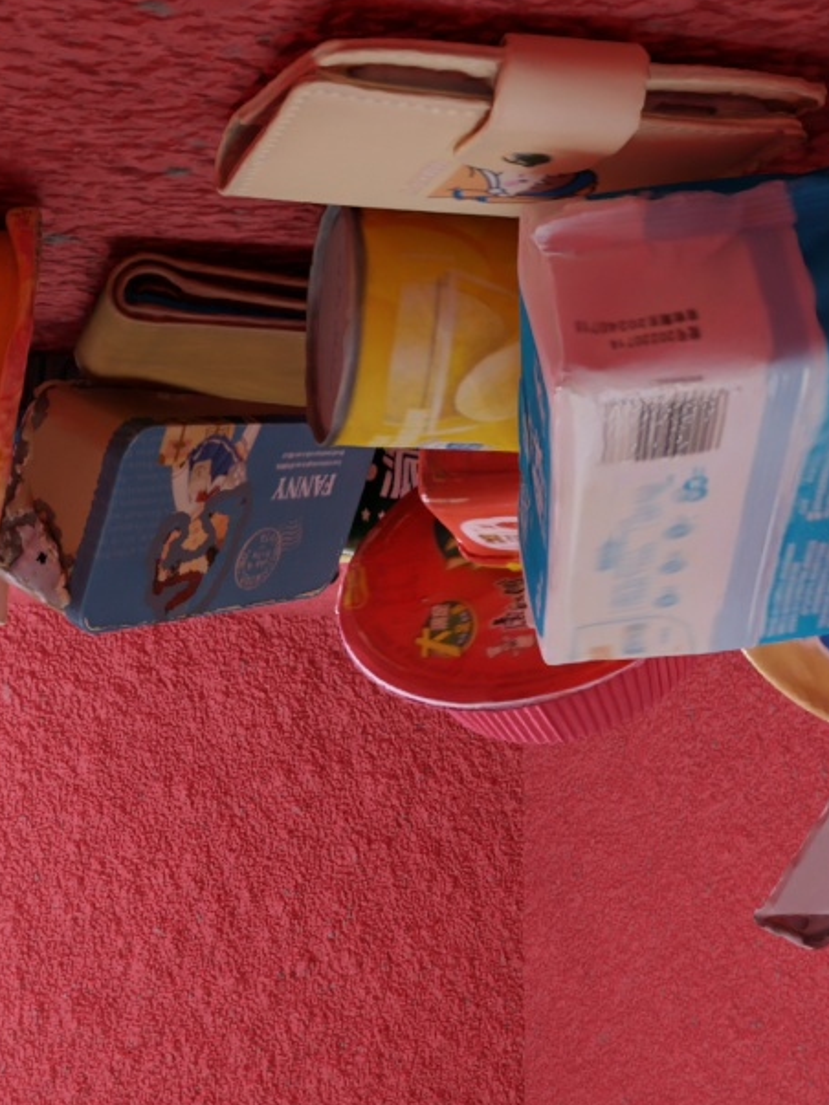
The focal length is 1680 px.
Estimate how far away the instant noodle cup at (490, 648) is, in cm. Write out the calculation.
Edges: (358, 545), (635, 715)
Real size: about 15.1 cm
Size in pixels = sqrt((635 - 358)^2 + (715 - 545)^2) = 325 px
Distance = focal length * real size / size in pixels = 1680 * 15.1 / 325 = 78.1 cm
